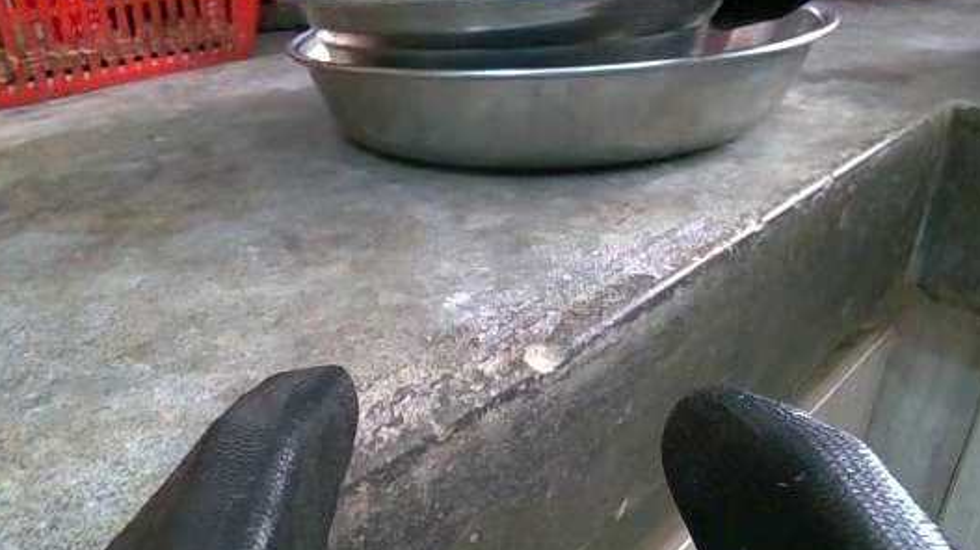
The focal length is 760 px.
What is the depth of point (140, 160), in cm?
27.1
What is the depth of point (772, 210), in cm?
19.3
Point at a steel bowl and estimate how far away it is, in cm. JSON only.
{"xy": [590, 116], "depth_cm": 20.3}
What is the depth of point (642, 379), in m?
0.164
